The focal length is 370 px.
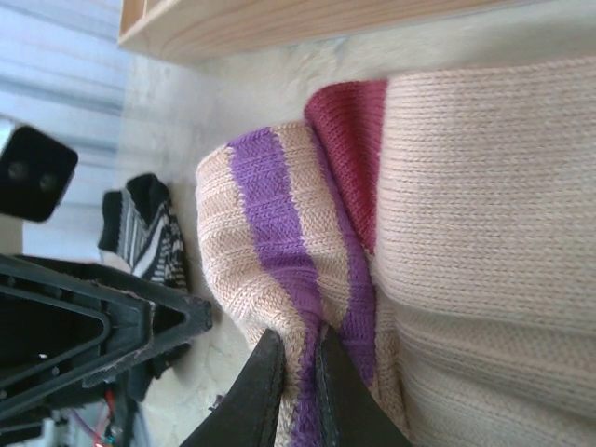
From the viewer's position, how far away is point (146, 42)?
0.229m

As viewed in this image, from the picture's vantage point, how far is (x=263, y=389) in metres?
0.065

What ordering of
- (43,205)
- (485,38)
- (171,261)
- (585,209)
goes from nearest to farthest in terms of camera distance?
1. (585,209)
2. (485,38)
3. (43,205)
4. (171,261)

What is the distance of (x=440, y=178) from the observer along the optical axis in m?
0.083

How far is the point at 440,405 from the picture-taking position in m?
0.087

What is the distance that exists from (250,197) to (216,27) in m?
0.088

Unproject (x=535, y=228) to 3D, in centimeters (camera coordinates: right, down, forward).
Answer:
(4.6, 0.1, 7.1)

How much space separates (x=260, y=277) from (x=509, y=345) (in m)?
0.063

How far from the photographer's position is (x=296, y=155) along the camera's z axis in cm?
10.9

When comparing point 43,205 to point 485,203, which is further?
point 43,205

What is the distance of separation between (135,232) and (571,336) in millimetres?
355

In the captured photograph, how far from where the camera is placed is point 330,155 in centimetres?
11.0

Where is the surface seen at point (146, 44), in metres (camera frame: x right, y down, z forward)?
(-0.096, -0.113, 0.233)

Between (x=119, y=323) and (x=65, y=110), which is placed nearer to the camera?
(x=119, y=323)

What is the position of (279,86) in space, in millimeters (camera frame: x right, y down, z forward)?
(-7, -61, 165)

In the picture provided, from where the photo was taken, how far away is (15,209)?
0.170 metres

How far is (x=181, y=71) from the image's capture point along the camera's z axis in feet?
1.003

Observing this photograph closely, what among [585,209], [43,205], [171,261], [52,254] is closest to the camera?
[585,209]

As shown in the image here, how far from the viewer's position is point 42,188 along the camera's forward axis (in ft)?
0.583

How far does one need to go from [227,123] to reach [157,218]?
117 millimetres

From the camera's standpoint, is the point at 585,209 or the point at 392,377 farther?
the point at 392,377

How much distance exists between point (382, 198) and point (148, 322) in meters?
0.092

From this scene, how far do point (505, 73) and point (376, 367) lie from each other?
78mm
